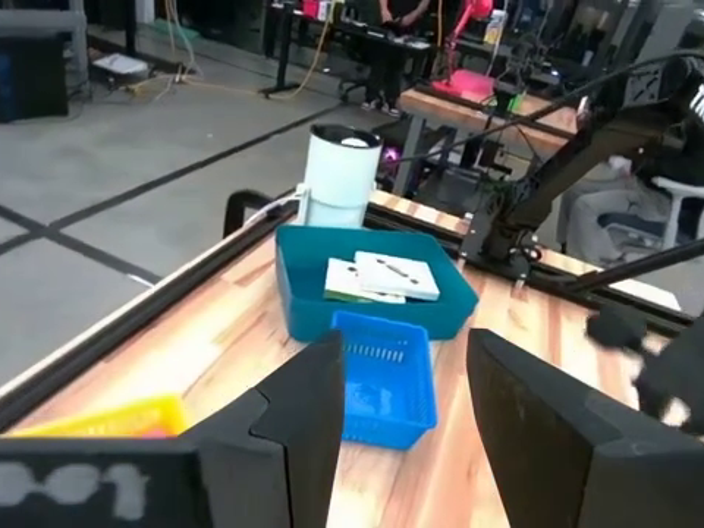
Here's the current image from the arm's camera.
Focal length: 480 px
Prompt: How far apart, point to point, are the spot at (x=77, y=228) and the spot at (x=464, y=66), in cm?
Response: Taking depth into account, the spot at (x=77, y=228) and the spot at (x=464, y=66) are 217.8 centimetres apart.

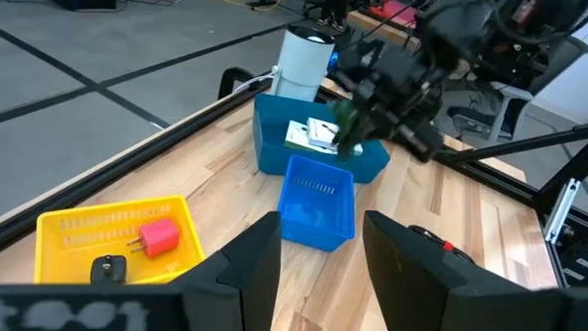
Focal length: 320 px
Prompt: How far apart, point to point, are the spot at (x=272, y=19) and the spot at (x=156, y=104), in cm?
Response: Taking depth into account, the spot at (x=272, y=19) and the spot at (x=156, y=104) are 282.9 centimetres apart.

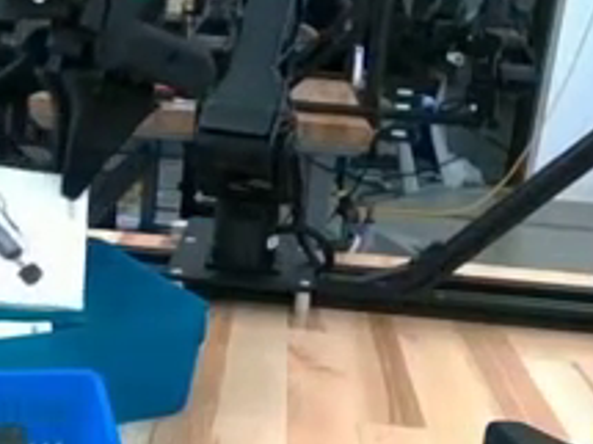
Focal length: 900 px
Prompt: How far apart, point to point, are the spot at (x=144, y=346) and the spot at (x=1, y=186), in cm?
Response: Taking depth into account, the spot at (x=144, y=346) and the spot at (x=1, y=186) are 12.7 centimetres apart.

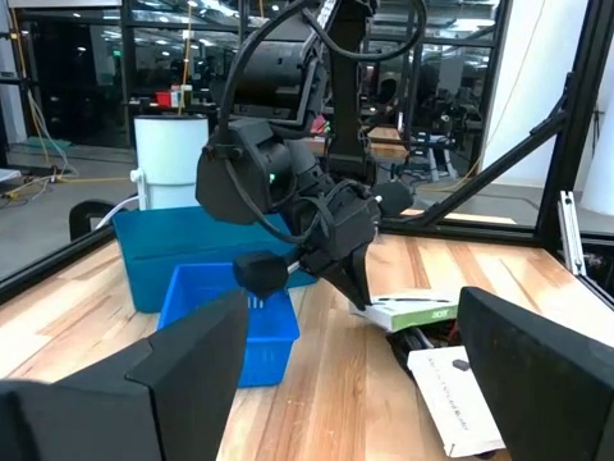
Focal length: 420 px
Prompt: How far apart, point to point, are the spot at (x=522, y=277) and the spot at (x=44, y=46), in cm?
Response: Taking depth into account, the spot at (x=522, y=277) and the spot at (x=44, y=46) are 522.7 centimetres apart.

